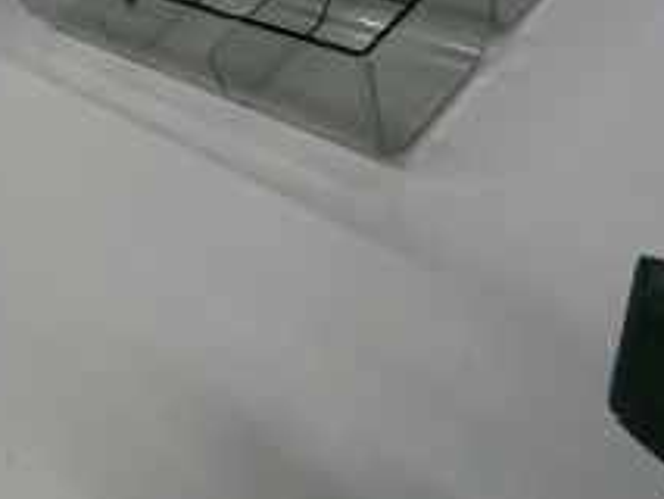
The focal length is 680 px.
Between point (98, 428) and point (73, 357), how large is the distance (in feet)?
0.079

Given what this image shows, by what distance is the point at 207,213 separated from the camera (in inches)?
8.07

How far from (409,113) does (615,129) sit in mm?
55

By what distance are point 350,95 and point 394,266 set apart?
46 millimetres

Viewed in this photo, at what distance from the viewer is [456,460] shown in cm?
15.4

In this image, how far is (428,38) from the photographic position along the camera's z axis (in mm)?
183

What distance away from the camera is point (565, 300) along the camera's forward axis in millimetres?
171

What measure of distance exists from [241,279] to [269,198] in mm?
29

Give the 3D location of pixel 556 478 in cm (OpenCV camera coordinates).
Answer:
(4.5, 4.7, 15.0)

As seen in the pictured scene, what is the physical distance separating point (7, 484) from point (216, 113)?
5.25 inches

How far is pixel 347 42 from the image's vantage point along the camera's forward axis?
0.236 meters

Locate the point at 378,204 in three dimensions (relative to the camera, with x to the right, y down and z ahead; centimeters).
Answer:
(1.2, -1.3, 19.7)

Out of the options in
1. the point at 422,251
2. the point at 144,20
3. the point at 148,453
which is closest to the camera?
the point at 148,453

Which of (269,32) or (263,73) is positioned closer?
(269,32)

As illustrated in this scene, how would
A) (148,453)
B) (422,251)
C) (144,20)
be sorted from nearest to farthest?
(148,453) → (422,251) → (144,20)

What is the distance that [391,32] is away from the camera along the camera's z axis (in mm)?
166

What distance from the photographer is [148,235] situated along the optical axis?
20.4 cm

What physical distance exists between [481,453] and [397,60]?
0.095 meters

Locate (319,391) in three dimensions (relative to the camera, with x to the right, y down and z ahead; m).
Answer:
(-0.004, 0.034, 0.167)

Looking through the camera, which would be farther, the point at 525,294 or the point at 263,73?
the point at 263,73

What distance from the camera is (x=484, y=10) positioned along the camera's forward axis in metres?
0.204

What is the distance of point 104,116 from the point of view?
23.9 centimetres

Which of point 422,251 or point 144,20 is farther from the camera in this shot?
point 144,20
